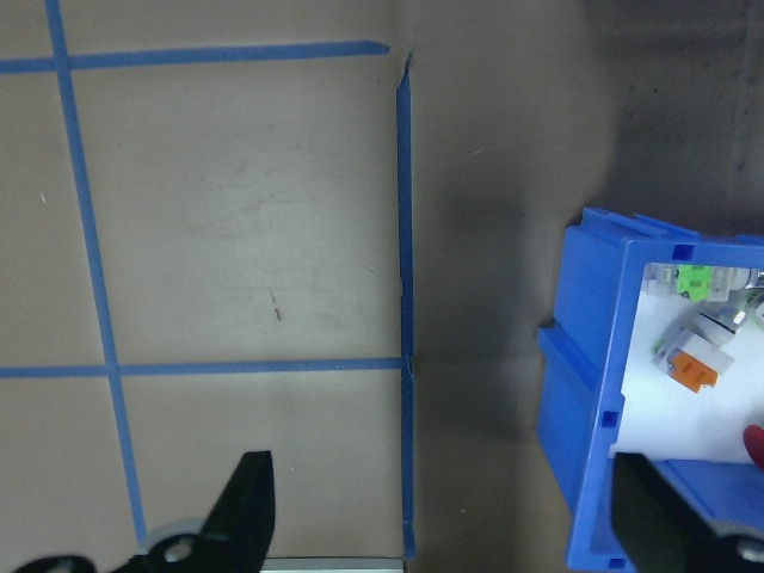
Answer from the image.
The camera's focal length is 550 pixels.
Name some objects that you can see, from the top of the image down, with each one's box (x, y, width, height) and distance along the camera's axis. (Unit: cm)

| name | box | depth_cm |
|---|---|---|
| blue plastic bin | [537, 209, 227, 362] | 35.2 |
| green and white connector | [642, 264, 122, 38] | 36.5 |
| orange and white connector | [653, 303, 94, 90] | 37.8 |

